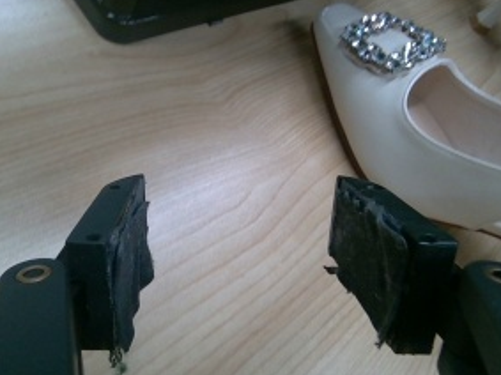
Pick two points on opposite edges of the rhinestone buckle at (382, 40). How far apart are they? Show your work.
True size: about 4.2 cm
Edge pixels: (351, 24), (421, 61)
Size in pixels = sqrt((421 - 351)^2 + (61 - 24)^2) = 79 px
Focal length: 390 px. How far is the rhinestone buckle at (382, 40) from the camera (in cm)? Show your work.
Depth = focal length * true size / size in pixels = 390 * 4.2 / 79 = 20.7 cm
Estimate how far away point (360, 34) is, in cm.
20.2
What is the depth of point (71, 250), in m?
0.072
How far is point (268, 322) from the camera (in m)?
0.158
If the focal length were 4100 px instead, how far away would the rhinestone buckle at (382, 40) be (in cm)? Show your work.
Depth = focal length * true size / size in pixels = 4100 * 4.2 / 79 = 218.0 cm
